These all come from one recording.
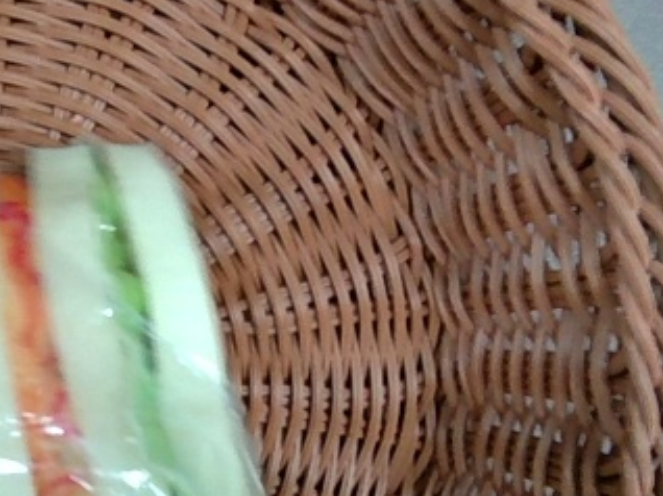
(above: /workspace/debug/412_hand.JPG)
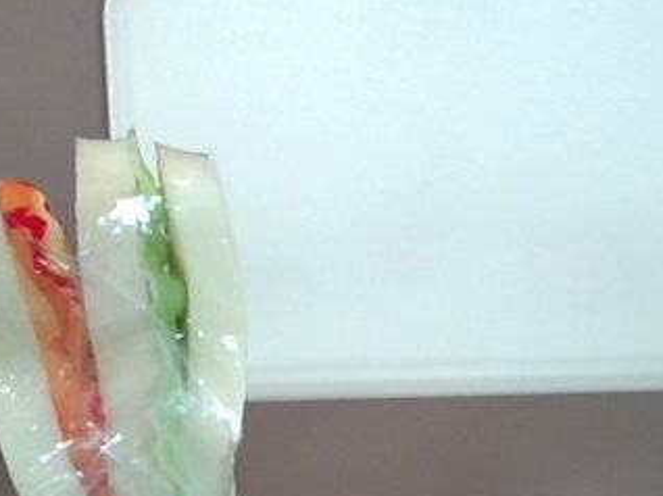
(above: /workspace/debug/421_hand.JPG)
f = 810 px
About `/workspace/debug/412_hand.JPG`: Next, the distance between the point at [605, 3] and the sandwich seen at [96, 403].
112 mm.
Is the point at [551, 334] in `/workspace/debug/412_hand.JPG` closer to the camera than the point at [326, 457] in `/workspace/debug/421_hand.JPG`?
Yes.
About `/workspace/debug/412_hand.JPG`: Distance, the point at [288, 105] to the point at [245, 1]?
25 mm.
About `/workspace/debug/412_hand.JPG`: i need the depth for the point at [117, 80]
181 mm.
